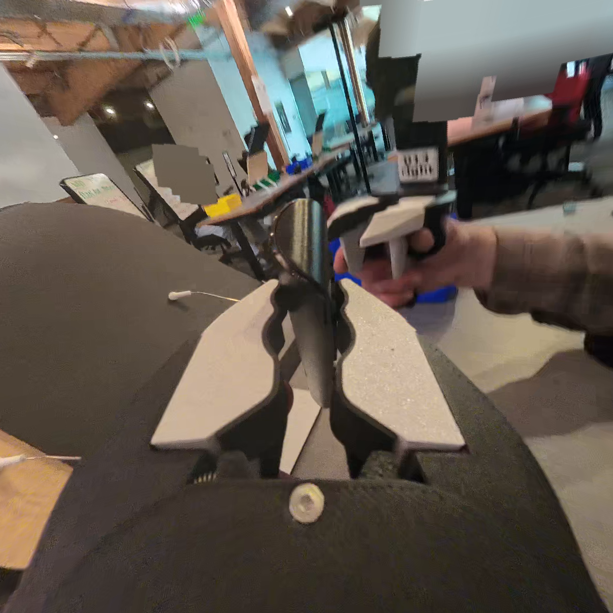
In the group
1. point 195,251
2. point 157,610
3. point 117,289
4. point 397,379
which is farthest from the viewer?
point 195,251

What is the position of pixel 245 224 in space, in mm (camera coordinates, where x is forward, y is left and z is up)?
(2731, 592, 797)

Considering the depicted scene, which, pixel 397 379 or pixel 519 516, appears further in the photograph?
pixel 397 379

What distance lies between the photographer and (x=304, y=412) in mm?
413

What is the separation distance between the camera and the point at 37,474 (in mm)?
203

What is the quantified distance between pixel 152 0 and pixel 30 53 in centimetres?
155.3

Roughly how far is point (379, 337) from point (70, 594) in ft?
0.27

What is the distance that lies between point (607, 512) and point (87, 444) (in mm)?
418

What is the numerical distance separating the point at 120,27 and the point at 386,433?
253.86 inches

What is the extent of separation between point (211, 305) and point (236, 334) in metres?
0.28

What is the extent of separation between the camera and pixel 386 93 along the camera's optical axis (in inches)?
71.59

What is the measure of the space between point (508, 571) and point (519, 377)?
15.03 inches

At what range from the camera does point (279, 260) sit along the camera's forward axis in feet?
0.31

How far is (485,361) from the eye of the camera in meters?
0.38

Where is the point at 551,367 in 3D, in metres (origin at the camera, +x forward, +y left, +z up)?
(0.338, -0.295, -0.073)

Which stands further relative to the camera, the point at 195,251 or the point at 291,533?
the point at 195,251

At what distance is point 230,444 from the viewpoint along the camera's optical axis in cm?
6.4

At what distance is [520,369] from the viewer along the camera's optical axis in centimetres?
34.9

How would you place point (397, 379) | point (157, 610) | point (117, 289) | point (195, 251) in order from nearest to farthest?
1. point (157, 610)
2. point (397, 379)
3. point (117, 289)
4. point (195, 251)

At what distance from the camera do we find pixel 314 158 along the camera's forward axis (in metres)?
3.54

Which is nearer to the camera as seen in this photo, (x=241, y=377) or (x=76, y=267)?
(x=241, y=377)

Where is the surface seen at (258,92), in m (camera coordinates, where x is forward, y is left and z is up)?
(3.983, 0.680, 3.013)

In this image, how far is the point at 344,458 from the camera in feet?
1.12
